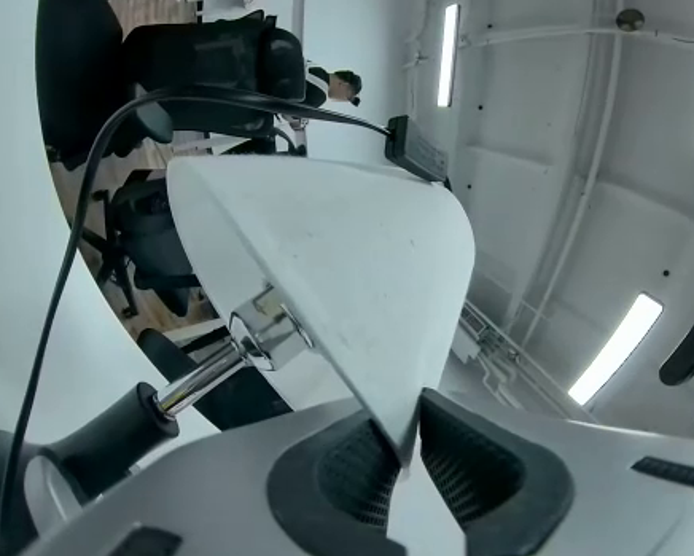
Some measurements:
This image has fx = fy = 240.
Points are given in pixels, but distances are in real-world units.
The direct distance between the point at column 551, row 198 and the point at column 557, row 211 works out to 0.5 feet.
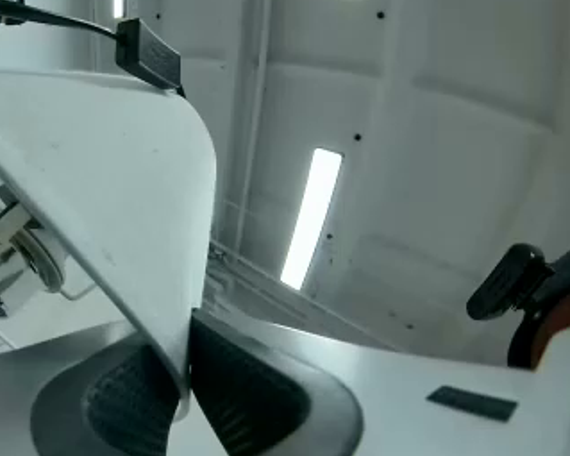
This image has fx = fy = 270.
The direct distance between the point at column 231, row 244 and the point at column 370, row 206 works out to 5.8 feet.
